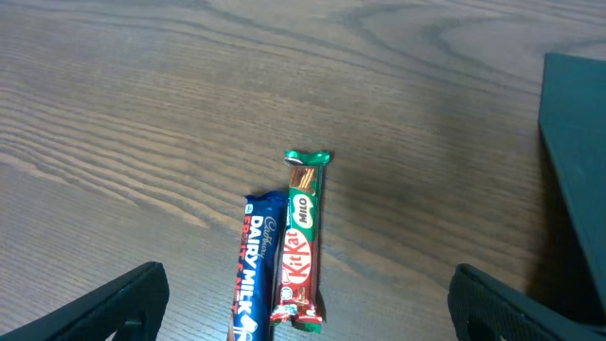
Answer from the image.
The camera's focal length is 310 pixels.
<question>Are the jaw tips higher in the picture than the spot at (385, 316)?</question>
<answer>Yes.</answer>
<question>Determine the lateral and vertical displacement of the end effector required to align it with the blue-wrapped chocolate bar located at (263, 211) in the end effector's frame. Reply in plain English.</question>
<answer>It's 3.3 centimetres left and 6.7 centimetres down in the gripper's frame.</answer>
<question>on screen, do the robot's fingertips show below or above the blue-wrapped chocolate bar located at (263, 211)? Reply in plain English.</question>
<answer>The robot's fingertips appear below the blue-wrapped chocolate bar located at (263, 211) in the image.</answer>
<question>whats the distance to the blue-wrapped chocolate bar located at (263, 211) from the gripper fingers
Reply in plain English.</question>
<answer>About 15.8 centimetres straight-line.</answer>
